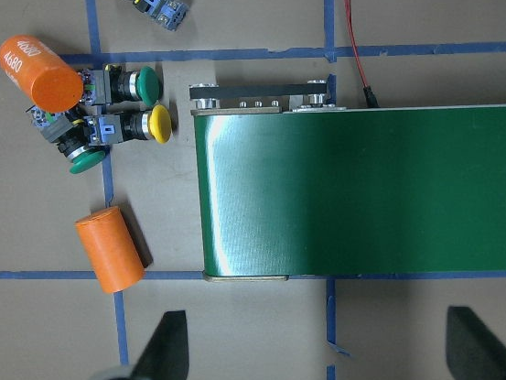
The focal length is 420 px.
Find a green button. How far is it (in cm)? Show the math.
Location: (146, 81)
Edges: (148, 67), (148, 105)
Span in the image = 105 - 67 = 38 px
Physical span ≈ 3.7 cm
Distance = focal length · physical span / span in the image = 420 · 3.7 / 38 = 40.9 cm
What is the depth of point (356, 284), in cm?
46.5
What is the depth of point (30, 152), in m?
0.461
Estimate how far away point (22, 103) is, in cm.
45.2
